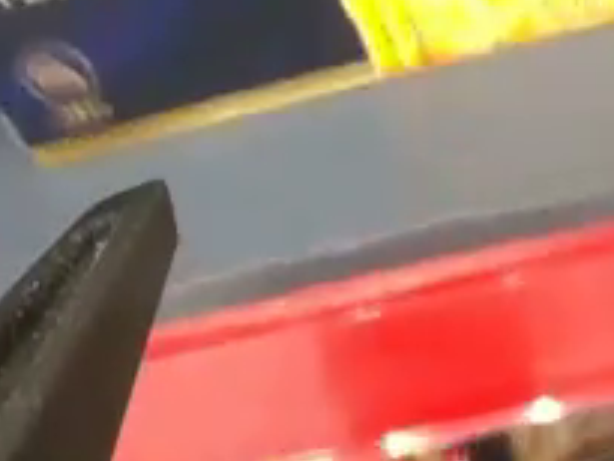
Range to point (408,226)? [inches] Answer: 8.6 inches
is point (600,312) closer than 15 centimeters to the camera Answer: nope
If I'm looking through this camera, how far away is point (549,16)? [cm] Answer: 24.8 centimeters
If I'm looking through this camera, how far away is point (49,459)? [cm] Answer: 9.2 centimeters
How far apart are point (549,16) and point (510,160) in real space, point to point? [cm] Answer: 4.7 centimeters
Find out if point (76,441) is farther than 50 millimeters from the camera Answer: yep
